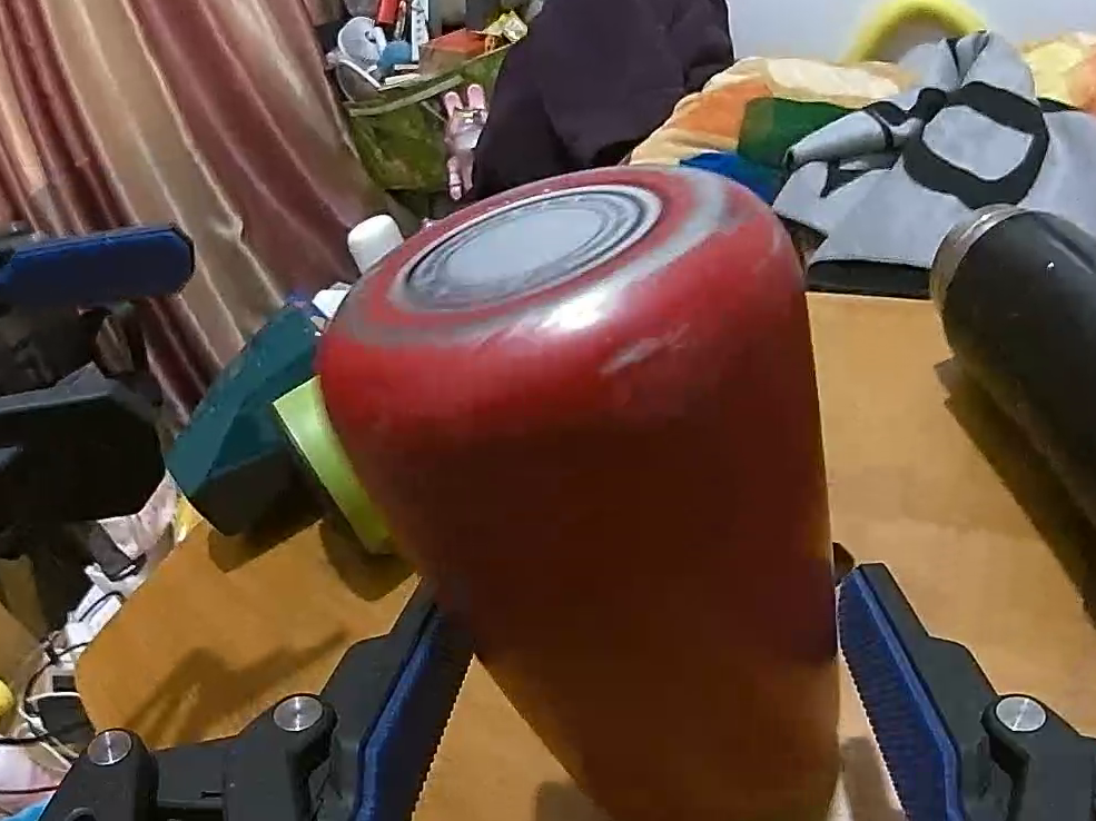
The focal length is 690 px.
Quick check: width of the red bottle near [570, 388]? Side to side, the width of the red bottle near [570, 388] is about 0.050m.
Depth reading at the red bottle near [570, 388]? The distance from the camera to the red bottle near [570, 388] comes out to 0.061m.
